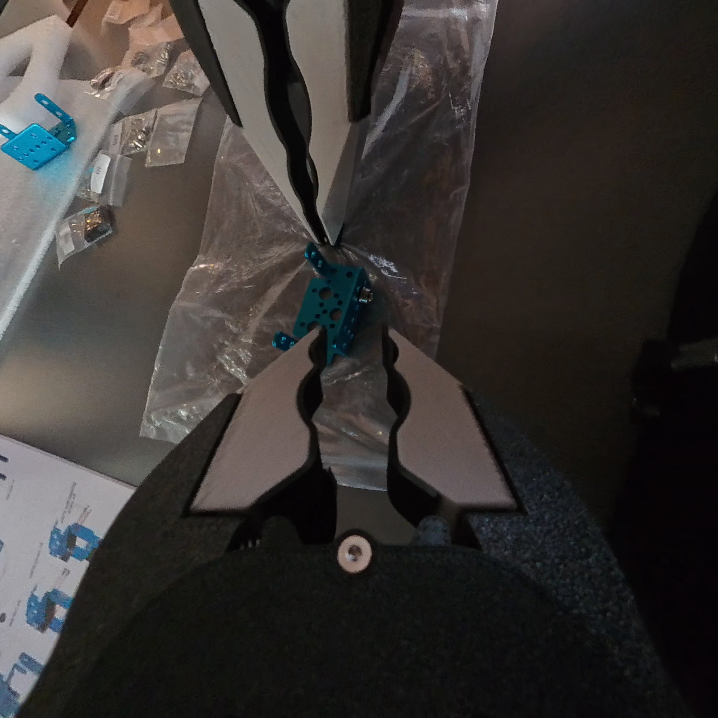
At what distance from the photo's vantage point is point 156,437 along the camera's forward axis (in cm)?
19.1

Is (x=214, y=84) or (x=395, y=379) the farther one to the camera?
(x=214, y=84)

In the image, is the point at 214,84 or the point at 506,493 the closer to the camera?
the point at 506,493

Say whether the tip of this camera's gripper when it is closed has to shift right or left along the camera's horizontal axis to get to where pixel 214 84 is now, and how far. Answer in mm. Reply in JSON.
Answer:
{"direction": "left", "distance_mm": 64}

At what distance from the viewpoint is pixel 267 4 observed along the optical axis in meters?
0.12

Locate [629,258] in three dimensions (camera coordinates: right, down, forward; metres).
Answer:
(0.125, -0.046, 0.139)

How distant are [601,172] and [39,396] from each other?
39.0 cm

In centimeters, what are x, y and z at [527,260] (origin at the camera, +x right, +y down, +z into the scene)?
(8.5, -4.9, 15.1)

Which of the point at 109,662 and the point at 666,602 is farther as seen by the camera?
the point at 666,602

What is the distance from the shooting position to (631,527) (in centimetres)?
11.8

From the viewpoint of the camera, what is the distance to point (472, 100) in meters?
0.18

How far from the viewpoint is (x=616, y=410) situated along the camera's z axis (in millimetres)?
130

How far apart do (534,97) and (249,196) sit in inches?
7.11

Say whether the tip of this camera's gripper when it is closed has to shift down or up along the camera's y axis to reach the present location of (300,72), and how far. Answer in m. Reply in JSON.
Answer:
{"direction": "up", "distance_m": 0.098}

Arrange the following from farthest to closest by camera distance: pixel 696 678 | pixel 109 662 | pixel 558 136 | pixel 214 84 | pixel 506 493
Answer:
pixel 558 136 > pixel 214 84 > pixel 696 678 > pixel 506 493 > pixel 109 662

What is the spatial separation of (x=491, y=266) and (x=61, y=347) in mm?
309

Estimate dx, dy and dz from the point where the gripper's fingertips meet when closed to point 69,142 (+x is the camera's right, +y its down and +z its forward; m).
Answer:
(-0.262, -0.182, 0.120)

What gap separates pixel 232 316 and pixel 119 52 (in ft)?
1.03

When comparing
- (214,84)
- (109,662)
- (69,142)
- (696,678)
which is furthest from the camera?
(69,142)

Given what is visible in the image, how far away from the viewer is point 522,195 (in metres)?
0.16

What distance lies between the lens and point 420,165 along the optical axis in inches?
6.98

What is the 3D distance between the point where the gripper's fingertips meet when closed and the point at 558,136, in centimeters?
14.7

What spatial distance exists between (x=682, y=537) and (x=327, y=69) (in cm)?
21.2

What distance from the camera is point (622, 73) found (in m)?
0.16

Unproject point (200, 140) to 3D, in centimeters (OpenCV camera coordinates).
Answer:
(-12.2, -16.9, 23.3)

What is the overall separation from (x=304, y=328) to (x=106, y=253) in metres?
0.20

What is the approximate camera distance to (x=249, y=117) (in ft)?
0.45
